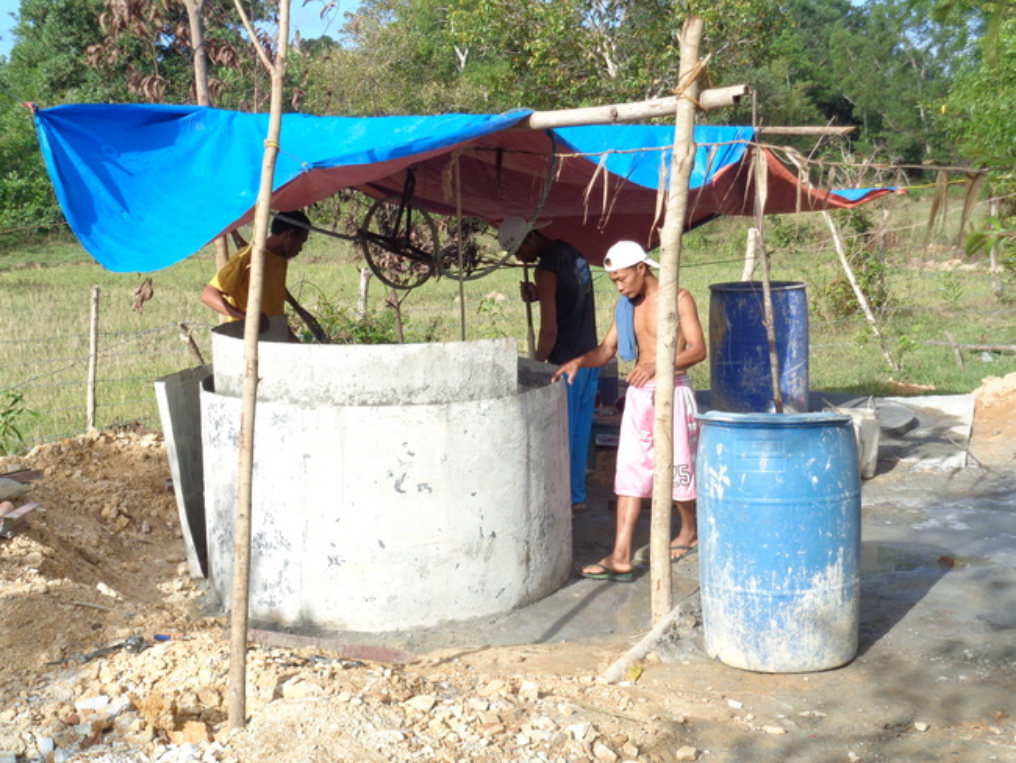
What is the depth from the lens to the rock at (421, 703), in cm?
379.1
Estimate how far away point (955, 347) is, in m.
11.965
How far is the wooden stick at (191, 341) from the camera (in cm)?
770.7
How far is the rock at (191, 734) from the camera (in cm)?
365.0
